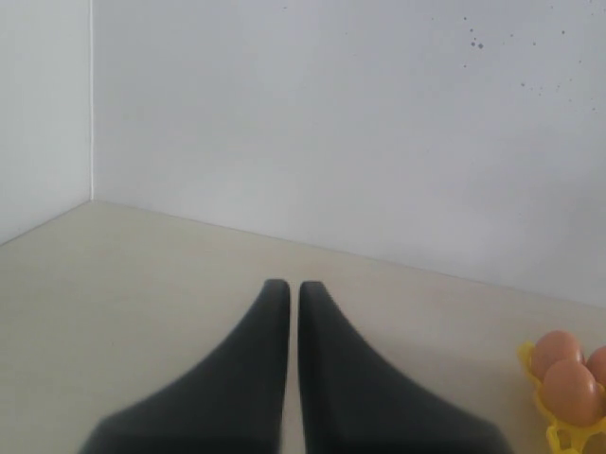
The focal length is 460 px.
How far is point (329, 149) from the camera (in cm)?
66.7
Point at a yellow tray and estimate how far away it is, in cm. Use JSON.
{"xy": [566, 439], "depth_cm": 36.5}
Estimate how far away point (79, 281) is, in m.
0.540
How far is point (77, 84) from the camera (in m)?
0.678
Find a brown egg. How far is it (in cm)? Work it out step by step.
Position in the image: (569, 392)
Edges: (546, 407), (595, 382)
Apparent size = sqrt((595 - 546)**2 + (407 - 382)**2) = 55 px
Physical size ~ 4.3 cm
Depth = focal length * physical size / apparent size = 460 * 4.3 / 55 = 36.0 cm
